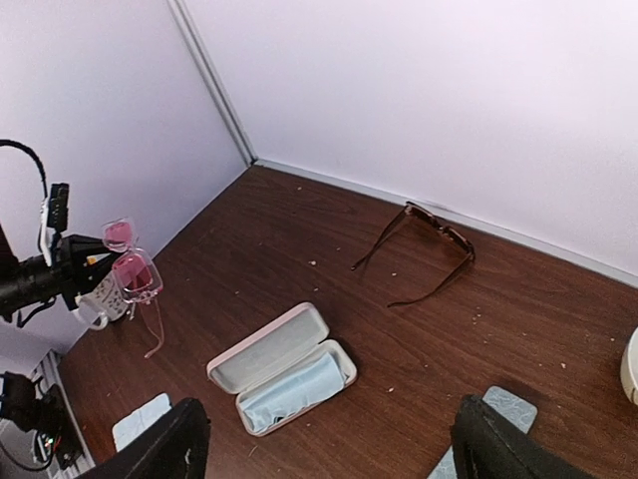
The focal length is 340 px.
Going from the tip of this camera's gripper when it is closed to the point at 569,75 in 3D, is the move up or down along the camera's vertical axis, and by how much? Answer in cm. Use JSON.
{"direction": "up", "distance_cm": 23.8}

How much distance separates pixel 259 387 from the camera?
419 mm

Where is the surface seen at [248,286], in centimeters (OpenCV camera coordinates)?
(-12.9, 8.5, 56.8)

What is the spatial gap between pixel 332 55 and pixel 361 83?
6.6 centimetres

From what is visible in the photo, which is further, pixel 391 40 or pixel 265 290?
pixel 265 290

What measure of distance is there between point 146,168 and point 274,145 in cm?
31.0

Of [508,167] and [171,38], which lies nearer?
[508,167]

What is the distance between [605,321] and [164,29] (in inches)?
38.02

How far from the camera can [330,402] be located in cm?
39.6

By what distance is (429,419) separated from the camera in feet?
1.137

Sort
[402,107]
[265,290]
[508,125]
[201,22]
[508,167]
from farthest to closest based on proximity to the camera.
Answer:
[201,22] > [265,290] > [402,107] > [508,167] > [508,125]

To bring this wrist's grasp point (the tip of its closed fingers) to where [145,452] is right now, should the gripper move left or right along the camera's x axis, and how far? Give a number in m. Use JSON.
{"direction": "left", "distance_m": 0.043}

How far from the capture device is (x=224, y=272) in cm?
60.8

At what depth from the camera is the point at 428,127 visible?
479mm

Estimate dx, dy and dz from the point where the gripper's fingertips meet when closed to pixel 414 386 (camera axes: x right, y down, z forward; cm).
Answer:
(11.0, 13.0, 28.9)

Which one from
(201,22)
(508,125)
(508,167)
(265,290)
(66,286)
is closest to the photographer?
(66,286)

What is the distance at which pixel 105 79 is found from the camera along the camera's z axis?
538mm

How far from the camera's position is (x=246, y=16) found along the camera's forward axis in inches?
20.77

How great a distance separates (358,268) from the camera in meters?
0.529

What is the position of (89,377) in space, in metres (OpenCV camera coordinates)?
(-0.463, 0.277, 0.516)

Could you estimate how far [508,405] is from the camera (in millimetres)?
298

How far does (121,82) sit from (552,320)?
2.859 ft

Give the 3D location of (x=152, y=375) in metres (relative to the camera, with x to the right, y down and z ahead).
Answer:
(-0.291, 0.234, 0.490)

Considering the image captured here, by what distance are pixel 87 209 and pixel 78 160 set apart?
108mm

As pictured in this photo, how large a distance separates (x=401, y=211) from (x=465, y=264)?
6.27 inches

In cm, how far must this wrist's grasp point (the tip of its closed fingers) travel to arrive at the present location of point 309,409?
34.6

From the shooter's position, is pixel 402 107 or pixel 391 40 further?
pixel 402 107
